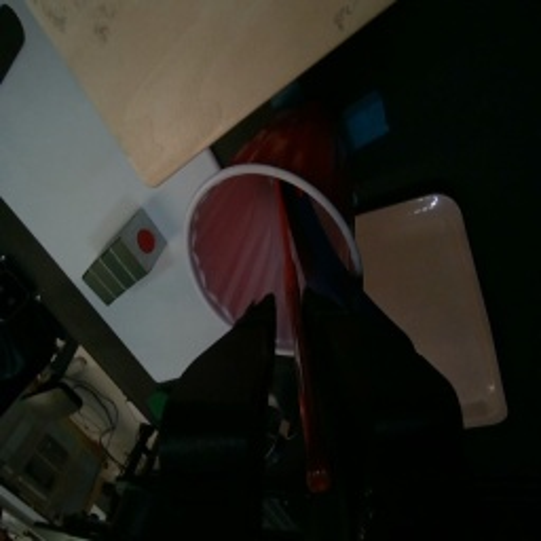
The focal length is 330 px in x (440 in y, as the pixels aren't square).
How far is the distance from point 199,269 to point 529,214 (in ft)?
0.732

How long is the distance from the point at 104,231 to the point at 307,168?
0.918 feet

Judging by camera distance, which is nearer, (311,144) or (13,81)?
(311,144)

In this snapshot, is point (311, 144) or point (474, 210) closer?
point (311, 144)

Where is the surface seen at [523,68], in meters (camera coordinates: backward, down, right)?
(-0.186, -0.086, 0.143)

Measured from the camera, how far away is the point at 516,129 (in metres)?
0.202

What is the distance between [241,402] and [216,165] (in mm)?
224

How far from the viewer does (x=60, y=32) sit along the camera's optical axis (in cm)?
13.8

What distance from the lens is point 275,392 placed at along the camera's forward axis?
39.4cm

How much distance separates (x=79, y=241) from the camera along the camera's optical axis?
37.3cm

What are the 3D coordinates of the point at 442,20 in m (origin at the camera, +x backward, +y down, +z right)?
(-0.186, -0.107, 0.097)

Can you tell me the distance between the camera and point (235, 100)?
0.433 feet

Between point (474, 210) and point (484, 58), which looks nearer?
point (484, 58)

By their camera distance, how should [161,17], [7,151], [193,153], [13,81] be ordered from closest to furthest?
1. [161,17]
2. [193,153]
3. [13,81]
4. [7,151]

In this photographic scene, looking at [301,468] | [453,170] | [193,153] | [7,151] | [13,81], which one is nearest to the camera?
[193,153]

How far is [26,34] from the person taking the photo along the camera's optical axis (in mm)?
260

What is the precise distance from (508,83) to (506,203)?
6.3cm

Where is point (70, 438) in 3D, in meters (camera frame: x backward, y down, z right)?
(-2.179, 0.834, -1.345)

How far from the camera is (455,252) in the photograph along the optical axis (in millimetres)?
251

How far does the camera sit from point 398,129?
0.222 metres

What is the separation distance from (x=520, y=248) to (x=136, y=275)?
322 millimetres

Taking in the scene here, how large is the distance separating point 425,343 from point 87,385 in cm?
206.5

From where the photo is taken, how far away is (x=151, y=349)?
446 mm
